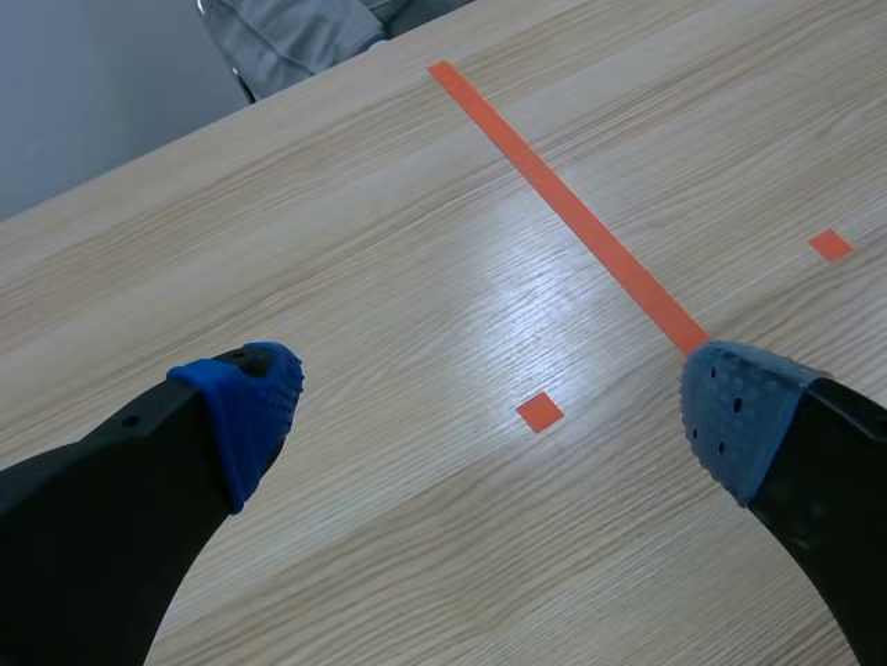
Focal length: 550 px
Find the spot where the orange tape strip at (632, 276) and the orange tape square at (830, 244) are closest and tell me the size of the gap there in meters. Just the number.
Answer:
0.096
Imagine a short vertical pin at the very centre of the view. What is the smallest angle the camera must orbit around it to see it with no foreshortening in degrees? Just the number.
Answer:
59
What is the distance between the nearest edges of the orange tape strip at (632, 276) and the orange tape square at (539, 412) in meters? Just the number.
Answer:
0.082
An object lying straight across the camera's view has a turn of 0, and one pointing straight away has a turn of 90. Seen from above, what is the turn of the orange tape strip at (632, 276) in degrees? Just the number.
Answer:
62
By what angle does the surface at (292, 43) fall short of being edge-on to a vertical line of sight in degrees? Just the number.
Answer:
54
